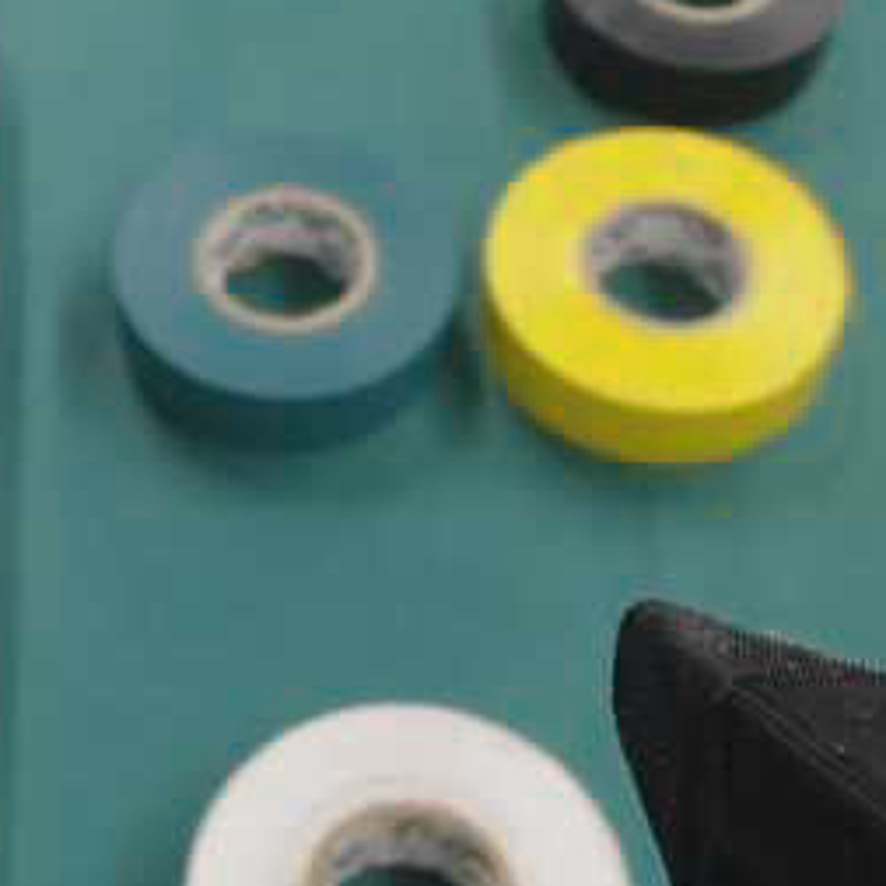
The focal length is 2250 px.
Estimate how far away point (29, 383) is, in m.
0.474
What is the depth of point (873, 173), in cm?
51.0
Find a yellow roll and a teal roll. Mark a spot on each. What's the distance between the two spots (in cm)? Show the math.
Yellow roll: at (642, 390), depth ≈ 45.0 cm
Teal roll: at (253, 372), depth ≈ 45.1 cm
Gap in the image plane ≈ 7.8 cm
Depth gap = 45.1 - 45.0 = 0.1 cm
Total distance = √(gap in the image plane² + depth gap²) = √(7.8² + 0.1²) = 7.8 cm
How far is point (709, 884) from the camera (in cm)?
14.9
